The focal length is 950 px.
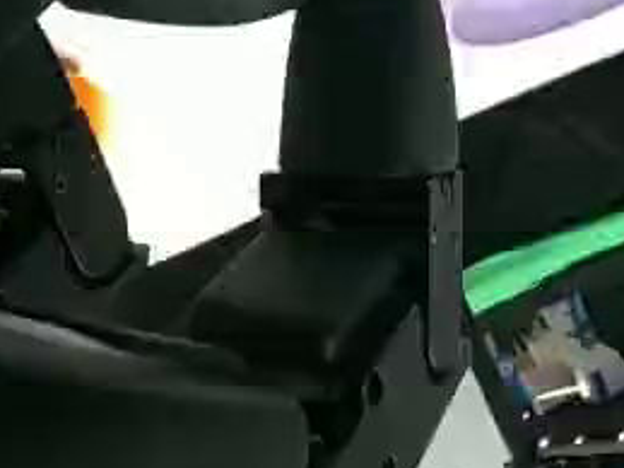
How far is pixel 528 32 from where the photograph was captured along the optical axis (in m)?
0.389

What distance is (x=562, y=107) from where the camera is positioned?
96.1 cm

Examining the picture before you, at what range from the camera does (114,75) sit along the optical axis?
308mm

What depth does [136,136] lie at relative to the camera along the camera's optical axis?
372 mm

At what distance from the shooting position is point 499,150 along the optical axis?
3.067 feet

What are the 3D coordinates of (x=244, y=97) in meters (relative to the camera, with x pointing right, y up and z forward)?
(-0.027, 0.056, 0.382)

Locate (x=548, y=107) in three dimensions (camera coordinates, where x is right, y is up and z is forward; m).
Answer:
(0.241, 0.130, 0.958)

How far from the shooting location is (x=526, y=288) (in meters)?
1.076

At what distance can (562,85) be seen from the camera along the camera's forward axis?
96.7cm

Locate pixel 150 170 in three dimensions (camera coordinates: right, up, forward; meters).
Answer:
(-0.071, 0.029, 0.418)

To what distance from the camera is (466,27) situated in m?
0.355

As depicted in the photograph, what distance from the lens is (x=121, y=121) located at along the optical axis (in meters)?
0.348
